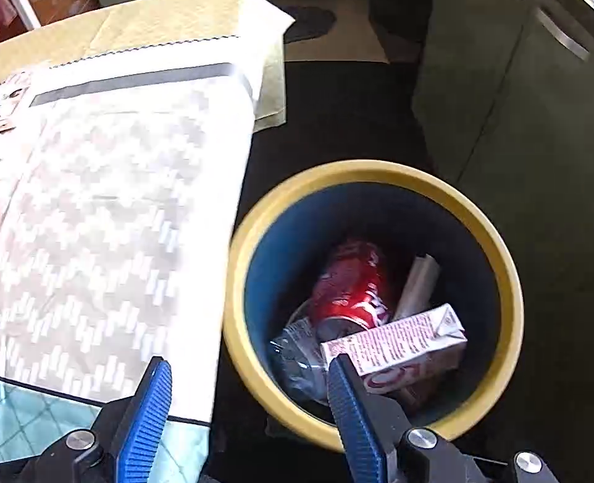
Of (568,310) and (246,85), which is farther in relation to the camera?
(568,310)

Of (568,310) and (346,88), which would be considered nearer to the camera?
(568,310)

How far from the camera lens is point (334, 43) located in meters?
1.506

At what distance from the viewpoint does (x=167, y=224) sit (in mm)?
238

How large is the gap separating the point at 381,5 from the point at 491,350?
1.464 metres

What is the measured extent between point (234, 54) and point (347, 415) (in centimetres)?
33.5

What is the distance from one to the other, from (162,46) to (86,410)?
349 mm

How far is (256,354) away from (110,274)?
11.4cm

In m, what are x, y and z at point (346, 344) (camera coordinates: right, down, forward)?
(0.039, 0.078, 0.283)

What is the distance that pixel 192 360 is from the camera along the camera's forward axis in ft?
0.653

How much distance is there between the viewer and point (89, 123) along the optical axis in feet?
0.959

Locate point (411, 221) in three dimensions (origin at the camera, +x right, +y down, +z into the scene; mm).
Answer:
(106, -19, 341)

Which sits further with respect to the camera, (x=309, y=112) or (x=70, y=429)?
(x=309, y=112)

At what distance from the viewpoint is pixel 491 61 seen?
63.9 cm

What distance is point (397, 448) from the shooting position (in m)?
0.073

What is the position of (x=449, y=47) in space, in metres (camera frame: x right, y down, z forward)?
(0.398, -0.493, 0.822)

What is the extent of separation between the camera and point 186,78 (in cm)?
31.5

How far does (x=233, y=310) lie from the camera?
0.254 meters

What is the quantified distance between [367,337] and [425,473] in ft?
0.743

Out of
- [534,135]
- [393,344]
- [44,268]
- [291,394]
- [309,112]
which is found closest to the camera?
[44,268]

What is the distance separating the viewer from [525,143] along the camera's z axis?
1.897 ft

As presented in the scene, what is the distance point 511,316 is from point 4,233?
402 mm

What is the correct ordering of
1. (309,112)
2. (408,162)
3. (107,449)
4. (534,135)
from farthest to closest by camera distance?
(309,112), (408,162), (534,135), (107,449)
